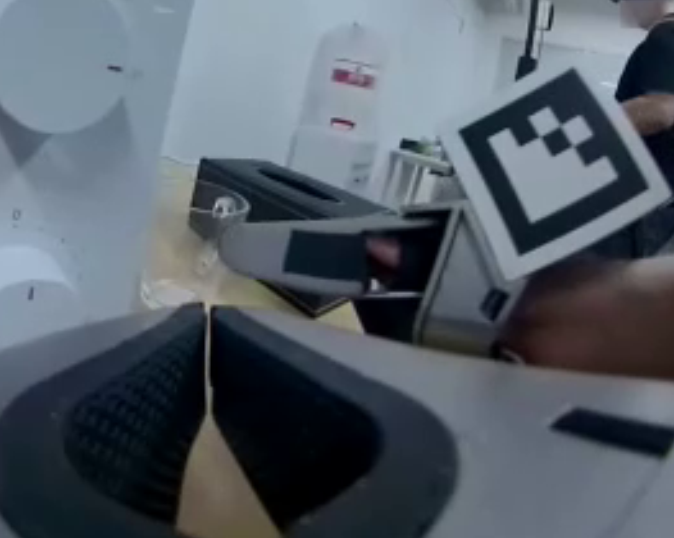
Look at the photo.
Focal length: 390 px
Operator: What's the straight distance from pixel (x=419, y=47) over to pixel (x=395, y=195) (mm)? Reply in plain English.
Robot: About 1214 mm.
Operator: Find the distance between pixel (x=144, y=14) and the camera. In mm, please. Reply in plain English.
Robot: 85 mm from the camera.
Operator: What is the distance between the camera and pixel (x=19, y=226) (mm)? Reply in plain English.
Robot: Approximately 87 mm.
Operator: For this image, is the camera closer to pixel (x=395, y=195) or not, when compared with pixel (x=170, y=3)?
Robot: No
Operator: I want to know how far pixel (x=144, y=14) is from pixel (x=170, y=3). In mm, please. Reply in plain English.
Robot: Around 11 mm.
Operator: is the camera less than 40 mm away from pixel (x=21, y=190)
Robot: No
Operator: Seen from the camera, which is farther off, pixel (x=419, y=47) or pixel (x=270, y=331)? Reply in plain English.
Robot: I think pixel (x=419, y=47).
